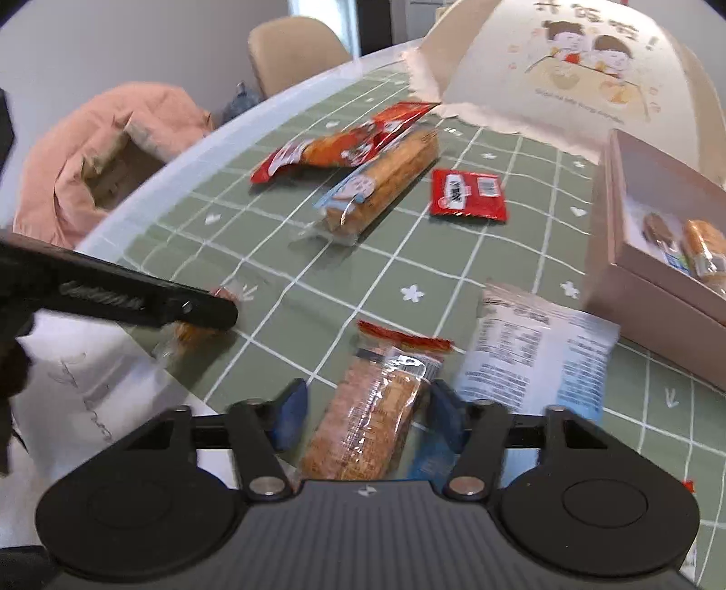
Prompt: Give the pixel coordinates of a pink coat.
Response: column 114, row 150

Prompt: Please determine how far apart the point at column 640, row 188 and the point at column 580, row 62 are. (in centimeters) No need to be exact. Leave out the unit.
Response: 19

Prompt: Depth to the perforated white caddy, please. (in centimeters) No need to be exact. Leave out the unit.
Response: no perforated white caddy visible

